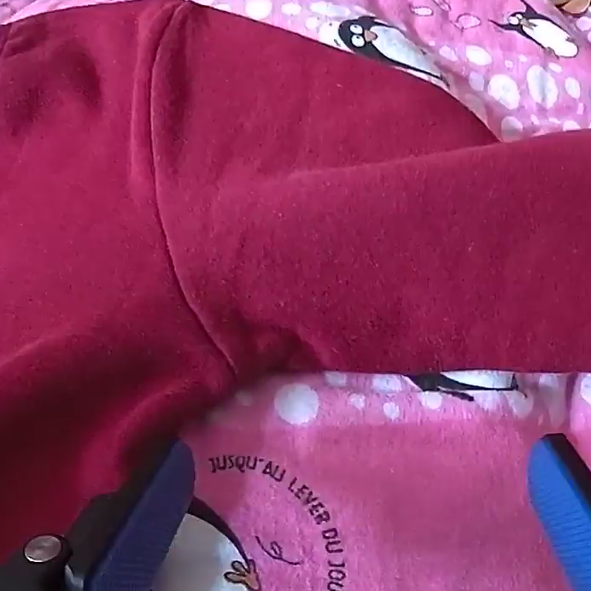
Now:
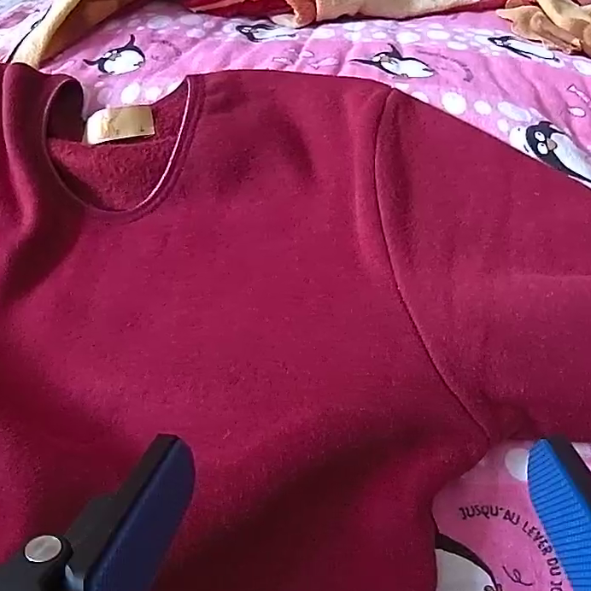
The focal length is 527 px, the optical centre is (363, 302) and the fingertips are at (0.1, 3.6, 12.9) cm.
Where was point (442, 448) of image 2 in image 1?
[172, 379]
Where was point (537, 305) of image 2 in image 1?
[308, 201]
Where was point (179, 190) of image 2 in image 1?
out of view
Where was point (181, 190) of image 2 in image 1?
out of view
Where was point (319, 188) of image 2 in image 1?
[103, 114]
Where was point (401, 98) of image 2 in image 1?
[193, 9]
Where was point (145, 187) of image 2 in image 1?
out of view
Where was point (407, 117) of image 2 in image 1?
[197, 26]
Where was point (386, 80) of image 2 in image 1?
out of view
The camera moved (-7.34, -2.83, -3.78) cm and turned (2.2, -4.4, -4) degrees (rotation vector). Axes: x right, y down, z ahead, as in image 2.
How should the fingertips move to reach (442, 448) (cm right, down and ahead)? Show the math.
Match in image 1: (172, 379)
Lens distortion: small
Corrected for the turn = (172, 379) rotated by (-2.2, 4.4, 4) degrees = (210, 386)
Disparity in x = 210 - 442 = -232 px
Pixels from centre = 210 - 363 = -153 px
Depth = (focal length * move right - pixels from centre * move ahead) / disparity = (527 * (-7.34) - (-153) * (-3.78)) / (-232) = (-3868.18 - 578.34) / (-232) = -4446.52 / (-232) = 19.2 cm
Right of the camera ~ 3.0 cm
Down from the camera ~ 5.5 cm
From the fingertips = (right, down, depth) - fingertips = (3.0, 5.5, 19.2) - (0.1, 3.6, 12.9) = (2.9, 1.9, 6.3) cm
Between the fingers? no
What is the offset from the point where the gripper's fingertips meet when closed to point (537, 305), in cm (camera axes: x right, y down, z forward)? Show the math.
Match in image 1: (308, 201)
Lens distortion: small
Corrected for the turn = (308, 201) rotated by (-2.2, 4.4, 4) degrees = (355, 220)
Disparity in x = 355 - 537 = -182 px
Pixels from centre = 355 - 363 = -8 px
Depth = (focal length * move right - pixels from centre * move ahead) / disparity = (527 * (-7.34) - (-8) * (-3.78)) / (-182) = (-3868.18 - 30.24) / (-182) = -3898.42 / (-182) = 21.4 cm
Right of the camera ~ 7.4 cm
Down from the camera ~ 0.1 cm
From the fingertips = (right, down, depth) - fingertips = (7.4, 0.1, 21.4) - (0.1, 3.6, 12.9) = (7.3, -3.5, 8.5) cm
Between the fingers? no
